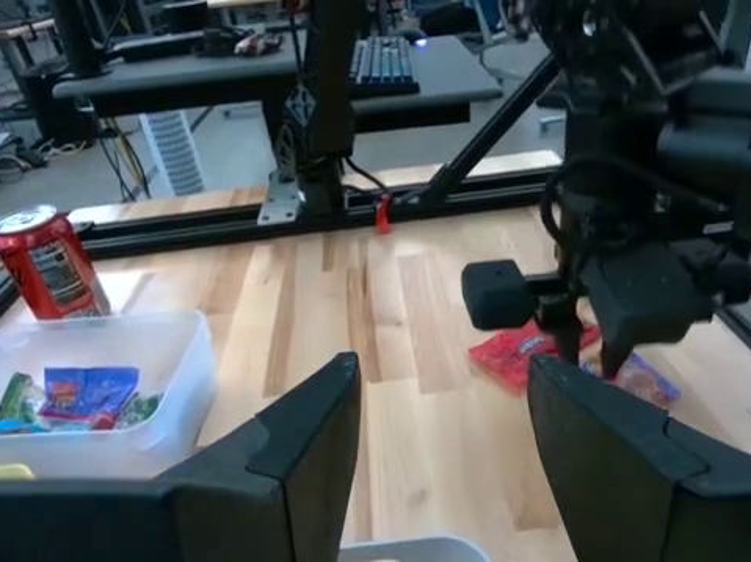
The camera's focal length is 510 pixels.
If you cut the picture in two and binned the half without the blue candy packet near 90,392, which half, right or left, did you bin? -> right
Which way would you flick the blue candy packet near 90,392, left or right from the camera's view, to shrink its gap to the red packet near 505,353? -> right
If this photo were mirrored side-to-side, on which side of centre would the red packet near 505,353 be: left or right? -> left
